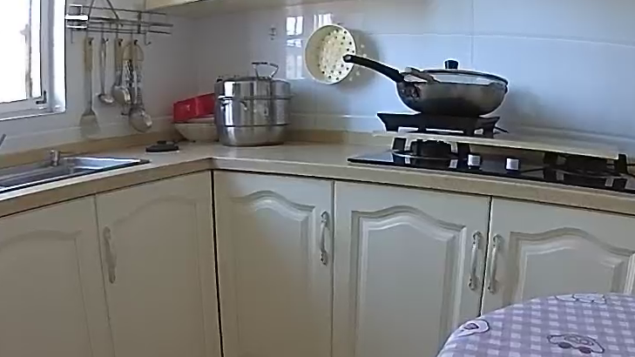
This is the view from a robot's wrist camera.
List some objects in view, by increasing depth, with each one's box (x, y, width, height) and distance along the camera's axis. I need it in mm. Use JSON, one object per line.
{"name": "stainless steel pot", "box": [342, 54, 166, 63], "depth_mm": 1361}
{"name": "stainless steel pot", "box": [215, 75, 75, 71], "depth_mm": 1773}

